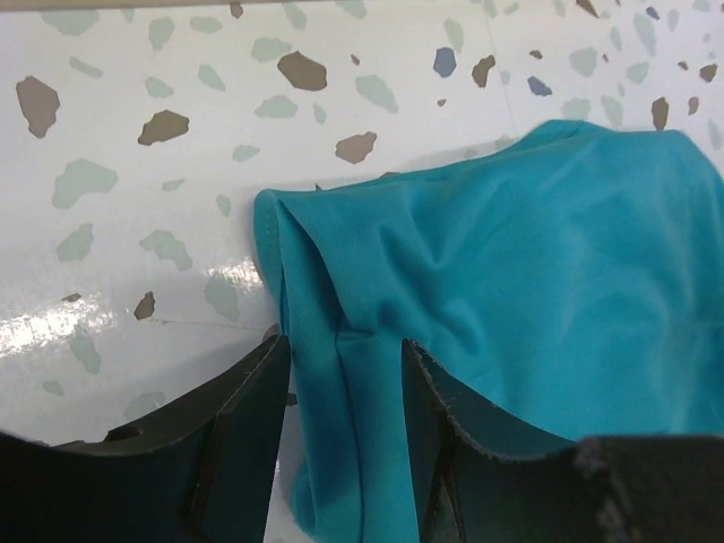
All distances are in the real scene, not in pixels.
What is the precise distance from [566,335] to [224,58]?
181 millimetres

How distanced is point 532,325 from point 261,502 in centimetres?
12.1

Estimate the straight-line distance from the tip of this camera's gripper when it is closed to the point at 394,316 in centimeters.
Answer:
2.1

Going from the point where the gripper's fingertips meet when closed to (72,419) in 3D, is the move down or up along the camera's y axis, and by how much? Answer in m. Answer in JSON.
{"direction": "down", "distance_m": 0.025}

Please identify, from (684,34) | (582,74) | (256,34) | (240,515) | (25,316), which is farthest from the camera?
(684,34)

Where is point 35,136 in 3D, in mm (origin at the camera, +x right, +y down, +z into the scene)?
(-115, -48, 150)

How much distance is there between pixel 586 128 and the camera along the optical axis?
23.1 cm

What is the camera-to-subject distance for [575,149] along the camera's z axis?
0.19 meters

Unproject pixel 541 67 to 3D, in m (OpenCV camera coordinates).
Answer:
(0.091, -0.110, 0.232)

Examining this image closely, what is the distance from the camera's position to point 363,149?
19.3cm

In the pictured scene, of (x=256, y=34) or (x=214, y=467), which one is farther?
(x=256, y=34)

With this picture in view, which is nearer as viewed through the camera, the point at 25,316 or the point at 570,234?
the point at 25,316

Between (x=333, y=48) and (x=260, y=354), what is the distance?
0.14 metres

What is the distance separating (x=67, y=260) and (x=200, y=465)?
120mm

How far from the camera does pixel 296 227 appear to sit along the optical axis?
155 millimetres

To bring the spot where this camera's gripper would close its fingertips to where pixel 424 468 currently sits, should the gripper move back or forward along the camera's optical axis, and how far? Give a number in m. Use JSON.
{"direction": "back", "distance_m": 0.052}

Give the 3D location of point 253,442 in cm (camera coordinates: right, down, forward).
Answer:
(-2.6, 3.8, 10.0)

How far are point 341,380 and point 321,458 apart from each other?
28 millimetres

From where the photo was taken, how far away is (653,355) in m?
0.20

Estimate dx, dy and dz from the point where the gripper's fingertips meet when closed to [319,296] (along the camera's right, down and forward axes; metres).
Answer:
(-0.009, -0.017, 0.008)

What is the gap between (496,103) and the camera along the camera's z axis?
220mm

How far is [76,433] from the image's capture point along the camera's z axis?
0.15 metres

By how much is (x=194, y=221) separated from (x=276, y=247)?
0.110 ft

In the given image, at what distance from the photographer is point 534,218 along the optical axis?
17.6 cm

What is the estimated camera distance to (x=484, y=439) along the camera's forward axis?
7.0 cm

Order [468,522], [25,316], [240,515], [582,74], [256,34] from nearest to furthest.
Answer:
[468,522]
[240,515]
[25,316]
[256,34]
[582,74]
